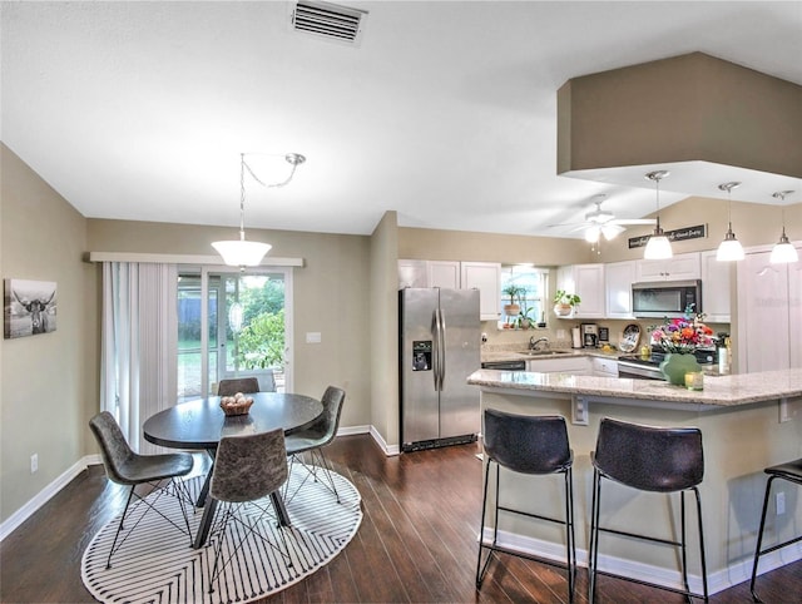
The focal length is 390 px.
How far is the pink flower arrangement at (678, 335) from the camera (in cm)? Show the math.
Edges: (650, 343), (711, 329)
Physical size ≈ 36.6 cm
Apparent size = √((711 - 650)² + (343 - 329)²) = 63 px
Depth = focal length × physical size / apparent size = 390 × 36.6 / 63 = 226.6 cm
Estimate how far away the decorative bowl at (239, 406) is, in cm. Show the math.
Edges: (219, 403), (253, 403)
Physical size ≈ 24.2 cm
Apparent size = 253 - 219 = 34 px
Depth = focal length × physical size / apparent size = 390 × 24.2 / 34 = 277.6 cm
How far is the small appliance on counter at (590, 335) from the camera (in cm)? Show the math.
Edges: (589, 323), (589, 347)
Physical size ≈ 34.5 cm
Apparent size = 347 - 323 = 24 px
Depth = focal length × physical size / apparent size = 390 × 34.5 / 24 = 560.6 cm
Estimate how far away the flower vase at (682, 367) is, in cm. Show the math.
Edges: (660, 369), (701, 369)
Physical size ≈ 23.2 cm
Apparent size = 701 - 660 = 41 px
Depth = focal length × physical size / apparent size = 390 × 23.2 / 41 = 220.7 cm
